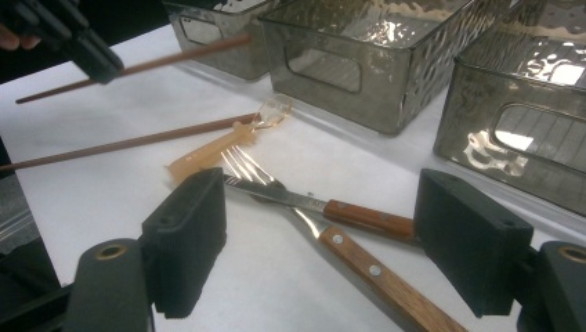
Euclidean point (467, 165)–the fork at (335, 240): 0.117 m
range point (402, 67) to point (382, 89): 0.023 m
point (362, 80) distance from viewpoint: 0.235 m
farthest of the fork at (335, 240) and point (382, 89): point (382, 89)
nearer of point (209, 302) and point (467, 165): point (209, 302)
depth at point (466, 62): 0.178 m
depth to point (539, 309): 0.059 m
